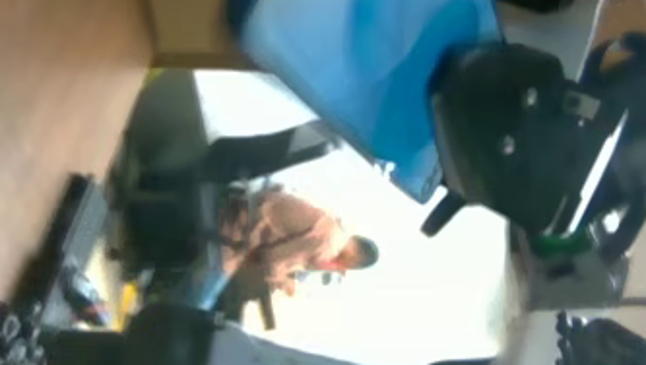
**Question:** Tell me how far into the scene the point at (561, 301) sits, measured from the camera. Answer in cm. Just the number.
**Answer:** 35.3

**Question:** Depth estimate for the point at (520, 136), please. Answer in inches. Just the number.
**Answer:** 9.6

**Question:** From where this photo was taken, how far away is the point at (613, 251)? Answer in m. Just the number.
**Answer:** 0.348

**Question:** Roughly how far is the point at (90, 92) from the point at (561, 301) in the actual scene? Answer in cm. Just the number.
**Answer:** 53.2

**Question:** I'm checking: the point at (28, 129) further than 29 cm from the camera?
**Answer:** Yep.

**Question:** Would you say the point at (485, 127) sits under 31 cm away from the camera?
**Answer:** Yep.

